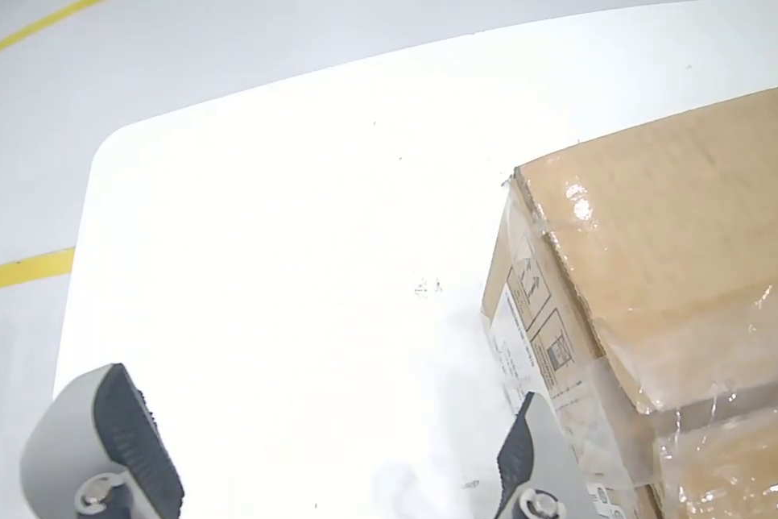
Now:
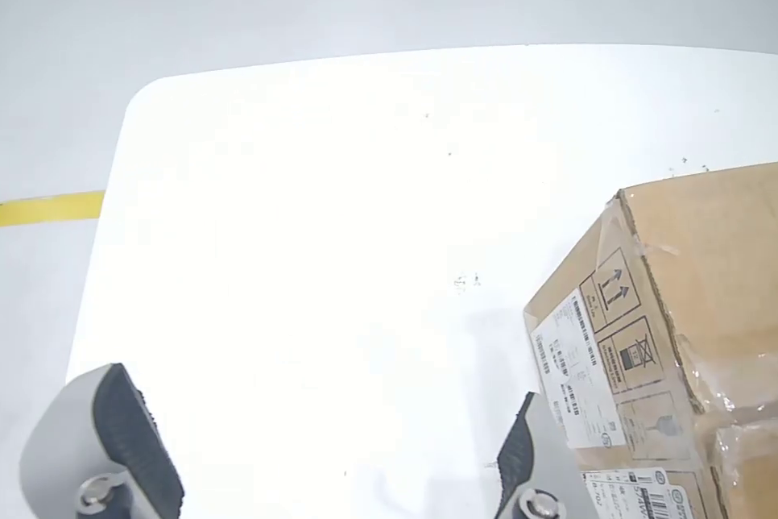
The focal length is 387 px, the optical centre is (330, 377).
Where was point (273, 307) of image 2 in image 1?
[230, 335]
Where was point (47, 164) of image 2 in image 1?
[57, 220]
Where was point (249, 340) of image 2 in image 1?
[209, 370]
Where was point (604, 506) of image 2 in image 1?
out of view
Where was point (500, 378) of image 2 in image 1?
[464, 384]
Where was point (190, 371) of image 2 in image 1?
[156, 406]
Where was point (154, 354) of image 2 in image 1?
hidden
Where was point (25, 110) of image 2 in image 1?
[34, 172]
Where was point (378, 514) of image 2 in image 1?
out of view
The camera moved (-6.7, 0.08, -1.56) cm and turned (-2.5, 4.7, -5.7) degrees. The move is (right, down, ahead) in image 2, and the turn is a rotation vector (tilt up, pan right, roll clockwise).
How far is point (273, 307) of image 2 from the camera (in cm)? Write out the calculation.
In image 1: (230, 335)
Lens distortion: small
Without the rotation = (230, 335) rotated by (2.5, -4.7, 5.7) degrees = (200, 305)
Disparity in x = 200 − 273 = -73 px
Pixels from centre = 200 − 330 = -130 px
Depth = (focal length × move right − pixels from centre × move ahead) ÷ disparity = (387 × (-6.7) − (-130) × (-1.56)) ÷ (-73) = (-2592.9 − 202.8) ÷ (-73) = -2795.7 ÷ (-73) = 38.3 cm
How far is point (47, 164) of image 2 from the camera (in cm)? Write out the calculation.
In image 1: (57, 220)
Lens distortion: too large to triangulate
Depth by eye ≈ 127.4 cm
